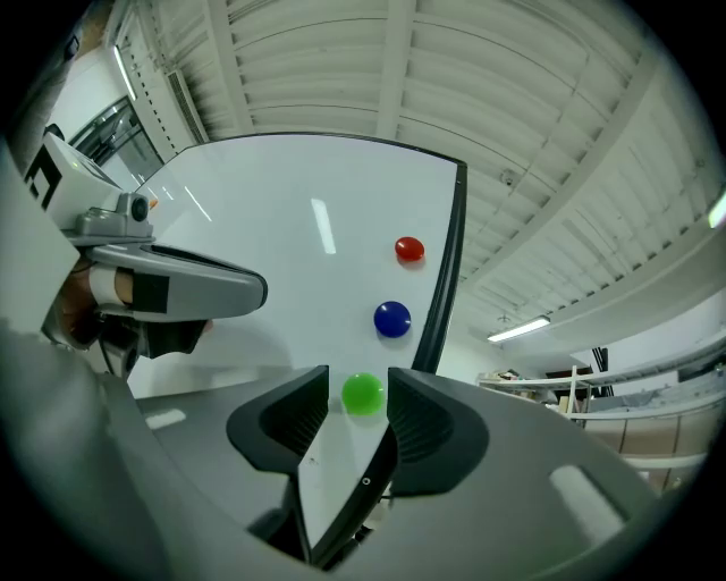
### Is the blue magnet at (394, 319) in front of the red magnet at (408, 251), as seen from the camera? Write 1 for yes and 0 for no.
1

### How far does pixel (346, 412) lie from the point of view of this shot?
Estimated at 4.2 inches.

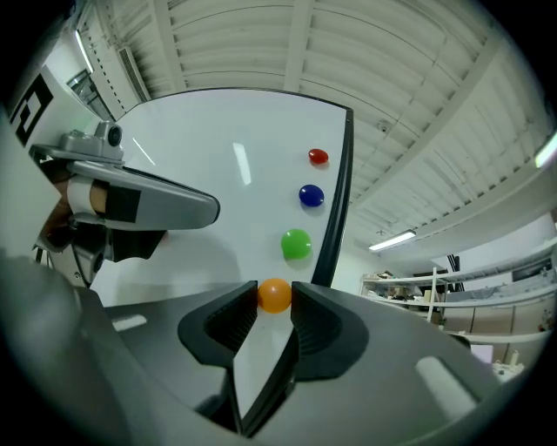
### Is the blue magnet at (312, 195) in front of pixel (309, 276), as seen from the camera? Write 1 for yes and 0 for no.
0

### How far does the red magnet at (318, 156) lie from the point of view of this shot?
Estimated at 6.7 inches.

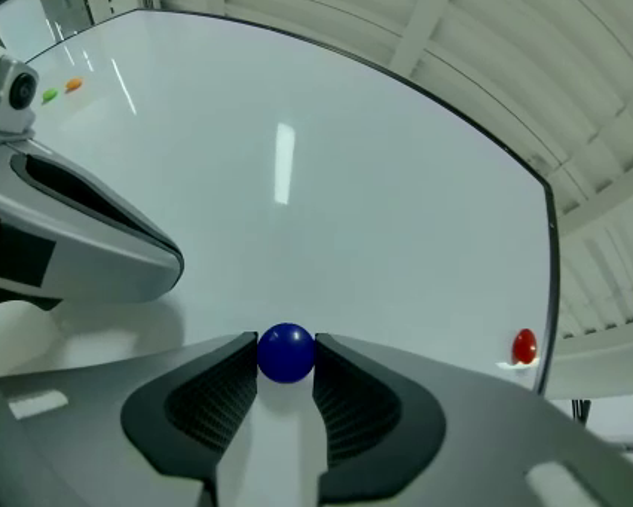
### Is pixel (254, 159) in front of pixel (406, 112), as seen from the camera? Write 1 for yes and 0 for no.
1

### How far does pixel (291, 315) lie from the point of view of this shot?
Estimated at 5.2 inches.

